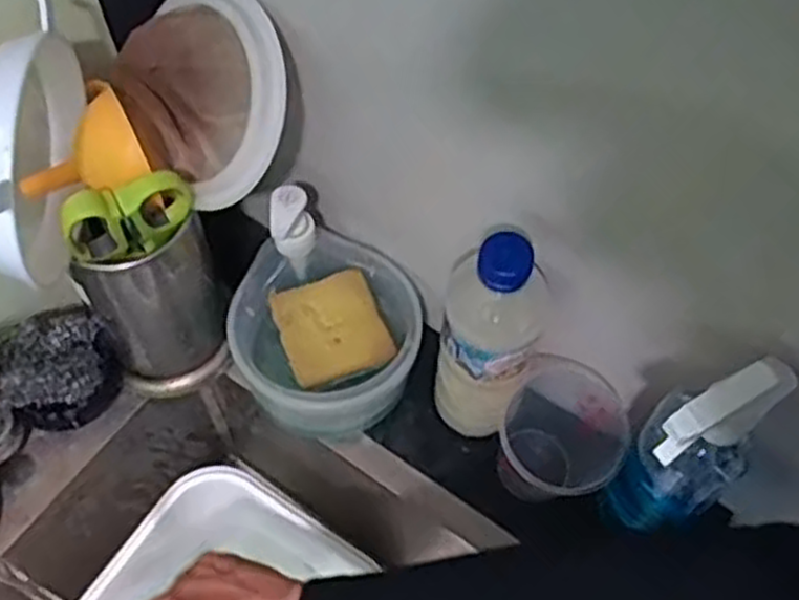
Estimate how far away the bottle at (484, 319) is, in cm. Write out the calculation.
Opposite edges: (506, 228), (480, 437)
Actual span ≈ 14.3 cm
Apparent span = √((506 - 480)² + (437 - 228)²) = 211 px
Focal length ≈ 840 px
Distance = focal length × actual span / apparent span = 840 × 14.3 / 211 = 56.9 cm
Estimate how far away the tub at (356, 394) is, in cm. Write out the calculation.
Opposite edges: (321, 228), (321, 437)
Actual span ≈ 16.3 cm
Apparent span = 437 - 228 = 209 px
Distance = focal length × actual span / apparent span = 840 × 16.3 / 209 = 65.5 cm
